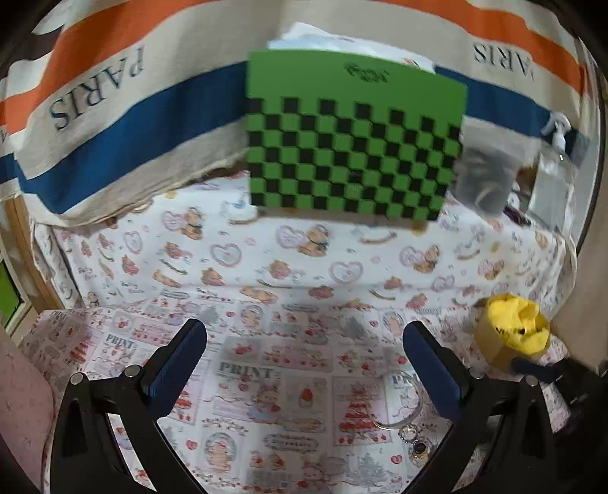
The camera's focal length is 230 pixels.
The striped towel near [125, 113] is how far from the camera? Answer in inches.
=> Estimated at 5.7 inches.
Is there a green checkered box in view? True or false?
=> true
